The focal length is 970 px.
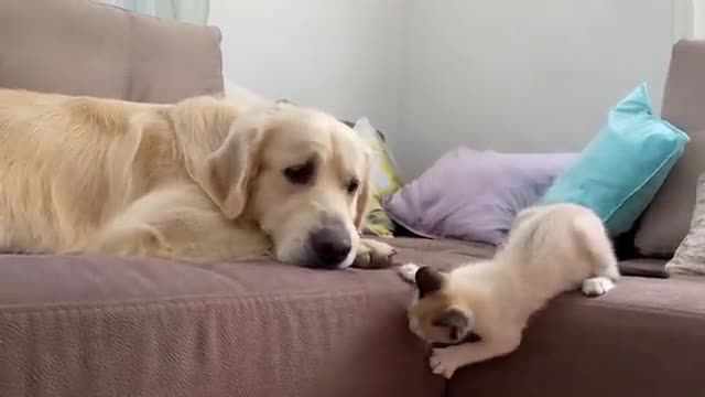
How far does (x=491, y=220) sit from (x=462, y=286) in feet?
3.73

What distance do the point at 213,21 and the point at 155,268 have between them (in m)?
2.06

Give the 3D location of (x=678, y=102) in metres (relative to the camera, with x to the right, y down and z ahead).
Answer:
(0.78, -0.23, 2.32)

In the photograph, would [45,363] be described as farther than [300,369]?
No

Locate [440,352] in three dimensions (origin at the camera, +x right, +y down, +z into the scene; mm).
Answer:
(131, 230, 1455)

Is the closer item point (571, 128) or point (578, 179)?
point (578, 179)

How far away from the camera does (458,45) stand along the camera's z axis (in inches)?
144

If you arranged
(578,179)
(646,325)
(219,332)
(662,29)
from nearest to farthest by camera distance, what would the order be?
(219,332)
(646,325)
(578,179)
(662,29)

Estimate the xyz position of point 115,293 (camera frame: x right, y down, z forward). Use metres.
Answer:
(-0.25, 0.10, 1.02)

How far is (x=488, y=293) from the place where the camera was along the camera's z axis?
4.85 ft

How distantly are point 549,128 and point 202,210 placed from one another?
206cm

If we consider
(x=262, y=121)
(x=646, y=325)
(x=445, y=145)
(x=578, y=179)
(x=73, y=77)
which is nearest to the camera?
(x=646, y=325)

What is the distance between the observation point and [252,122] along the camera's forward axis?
5.30 feet

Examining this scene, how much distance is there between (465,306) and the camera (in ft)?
4.75

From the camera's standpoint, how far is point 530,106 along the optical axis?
343 centimetres

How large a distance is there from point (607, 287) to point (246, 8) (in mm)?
2038

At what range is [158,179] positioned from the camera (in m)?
1.61

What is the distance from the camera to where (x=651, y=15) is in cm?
310

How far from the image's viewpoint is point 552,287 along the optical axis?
1489 millimetres

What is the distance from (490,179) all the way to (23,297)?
6.45 feet

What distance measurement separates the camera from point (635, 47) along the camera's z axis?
10.3 feet

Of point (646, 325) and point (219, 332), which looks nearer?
point (219, 332)

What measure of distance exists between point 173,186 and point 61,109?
0.25 meters
